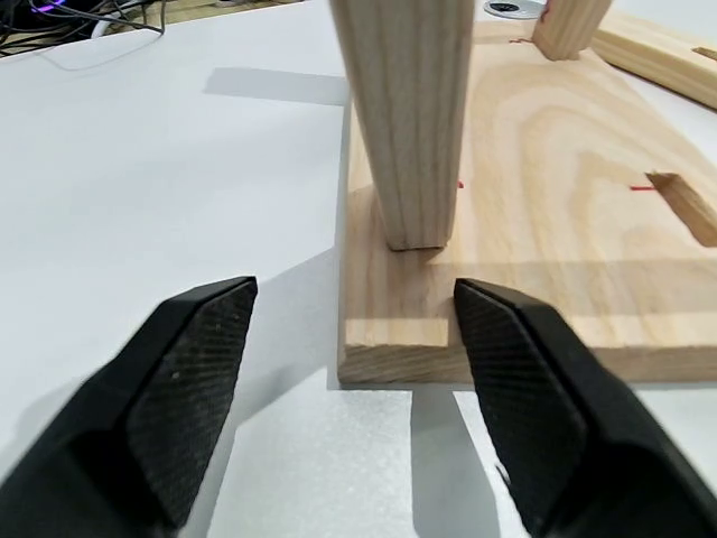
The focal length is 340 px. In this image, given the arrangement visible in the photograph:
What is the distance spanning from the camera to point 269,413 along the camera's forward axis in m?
0.102

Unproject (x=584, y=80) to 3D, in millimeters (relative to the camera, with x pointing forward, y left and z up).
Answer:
(190, -128, 112)

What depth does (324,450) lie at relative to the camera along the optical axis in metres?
0.096

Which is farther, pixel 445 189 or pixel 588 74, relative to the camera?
pixel 588 74

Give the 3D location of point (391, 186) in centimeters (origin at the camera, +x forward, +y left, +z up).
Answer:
(9.1, -0.9, 2.5)

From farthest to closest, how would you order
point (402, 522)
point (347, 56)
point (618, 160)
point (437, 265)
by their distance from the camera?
point (618, 160) > point (437, 265) > point (402, 522) > point (347, 56)

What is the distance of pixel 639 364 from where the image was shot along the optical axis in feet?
0.328

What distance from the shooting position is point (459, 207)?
125mm

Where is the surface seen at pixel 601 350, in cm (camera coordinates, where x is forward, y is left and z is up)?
(9.2, -6.6, -1.9)

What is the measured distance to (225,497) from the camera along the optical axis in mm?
89

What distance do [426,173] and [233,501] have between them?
0.325 feet

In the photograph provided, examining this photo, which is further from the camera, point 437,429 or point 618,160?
point 618,160

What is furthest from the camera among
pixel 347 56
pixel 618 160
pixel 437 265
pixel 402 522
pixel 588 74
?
pixel 588 74

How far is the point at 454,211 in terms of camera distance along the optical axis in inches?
3.99

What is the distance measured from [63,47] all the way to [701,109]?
512 mm

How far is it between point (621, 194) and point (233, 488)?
0.162 meters

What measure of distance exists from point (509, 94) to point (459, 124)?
12.8cm

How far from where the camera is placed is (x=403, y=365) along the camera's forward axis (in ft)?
0.349

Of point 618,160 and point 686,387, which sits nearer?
point 686,387

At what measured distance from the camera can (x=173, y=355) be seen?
60mm

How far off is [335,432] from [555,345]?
0.065m

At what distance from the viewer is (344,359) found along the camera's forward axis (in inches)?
4.08

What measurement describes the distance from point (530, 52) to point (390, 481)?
25.7cm
